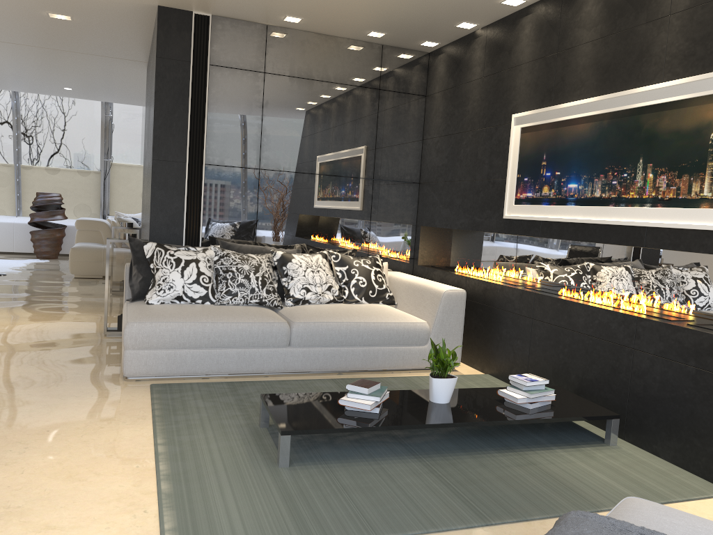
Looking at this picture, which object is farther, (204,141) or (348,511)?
(204,141)

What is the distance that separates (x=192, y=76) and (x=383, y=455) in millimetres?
3837

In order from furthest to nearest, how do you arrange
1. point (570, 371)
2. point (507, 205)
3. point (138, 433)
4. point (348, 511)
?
point (507, 205)
point (570, 371)
point (138, 433)
point (348, 511)

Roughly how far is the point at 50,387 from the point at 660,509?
11.7 feet

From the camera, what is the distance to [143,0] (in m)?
5.19

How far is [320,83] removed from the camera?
19.2 ft

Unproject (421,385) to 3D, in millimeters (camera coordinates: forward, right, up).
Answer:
(4565, 481, -872)

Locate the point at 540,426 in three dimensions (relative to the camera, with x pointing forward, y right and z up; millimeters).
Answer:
(3816, 1138, -983)

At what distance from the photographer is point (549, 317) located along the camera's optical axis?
4.35 m

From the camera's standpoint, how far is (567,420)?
11.3 ft

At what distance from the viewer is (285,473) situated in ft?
9.50

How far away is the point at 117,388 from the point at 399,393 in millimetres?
1859

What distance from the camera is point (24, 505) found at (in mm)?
2465

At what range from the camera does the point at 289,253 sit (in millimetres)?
5307

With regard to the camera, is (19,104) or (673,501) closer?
(673,501)

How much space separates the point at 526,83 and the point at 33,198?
10750 mm

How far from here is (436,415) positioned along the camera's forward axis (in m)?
3.33

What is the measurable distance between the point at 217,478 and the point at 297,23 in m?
4.17

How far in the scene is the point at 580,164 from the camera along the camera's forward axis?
13.4 feet

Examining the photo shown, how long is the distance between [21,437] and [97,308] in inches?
153

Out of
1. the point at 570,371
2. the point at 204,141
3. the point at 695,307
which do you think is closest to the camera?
the point at 695,307

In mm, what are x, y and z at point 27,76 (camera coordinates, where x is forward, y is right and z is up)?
(8992, -4791, 2783)

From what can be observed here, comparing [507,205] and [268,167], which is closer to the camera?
[507,205]
